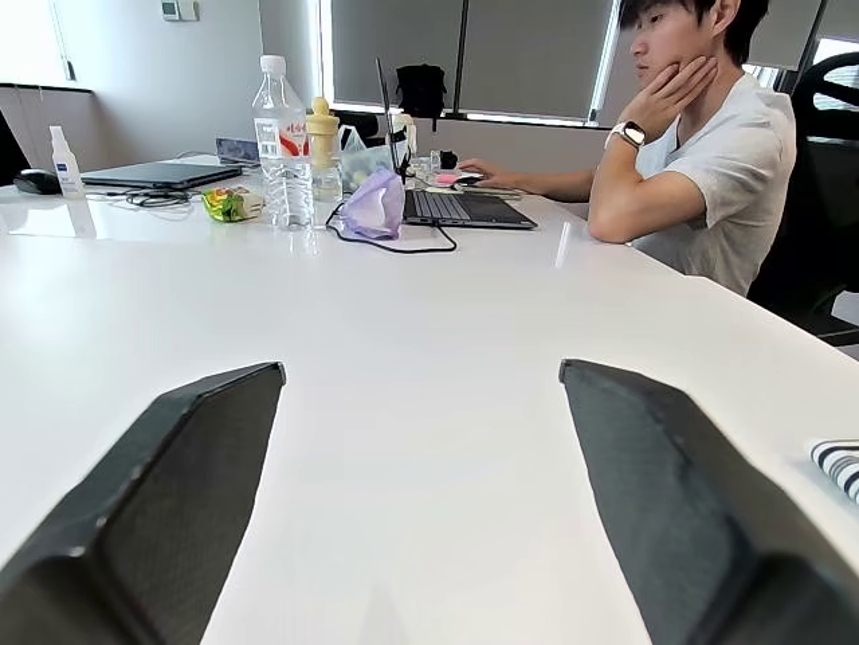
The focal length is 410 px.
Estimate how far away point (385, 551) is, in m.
0.175
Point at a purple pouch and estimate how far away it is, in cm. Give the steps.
Position in the image: (371, 214)
Edge pixels: (367, 236), (382, 170)
Size in pixels = √((382 − 367)² + (236 − 170)²) = 68 px
Real size ≈ 10.1 cm
Distance from the camera = focal length × real size ÷ size in pixels = 410 × 10.1 ÷ 68 = 60.9 cm
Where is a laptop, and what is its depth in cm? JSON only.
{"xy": [427, 208], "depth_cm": 78.4}
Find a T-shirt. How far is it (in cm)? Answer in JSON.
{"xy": [741, 157], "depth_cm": 60.8}
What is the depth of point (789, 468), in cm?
23.8
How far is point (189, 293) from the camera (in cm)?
38.7
